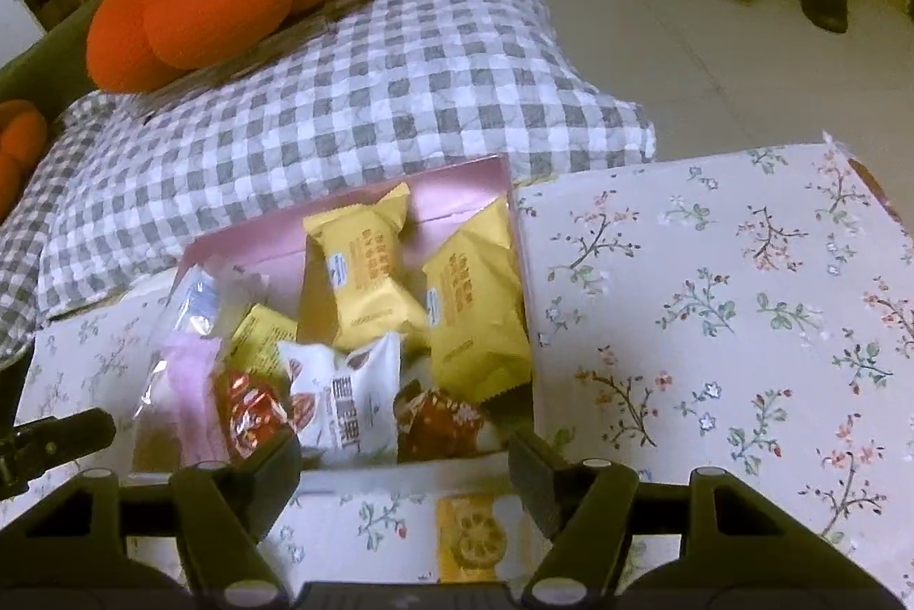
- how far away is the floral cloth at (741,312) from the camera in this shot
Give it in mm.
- The depth is 256mm.
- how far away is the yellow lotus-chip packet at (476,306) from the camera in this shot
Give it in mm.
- The depth is 253mm.
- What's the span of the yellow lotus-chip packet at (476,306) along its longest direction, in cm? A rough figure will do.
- Best guess, 9cm.
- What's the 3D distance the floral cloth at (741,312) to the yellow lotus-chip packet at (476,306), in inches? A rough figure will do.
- Straight line: 6in.
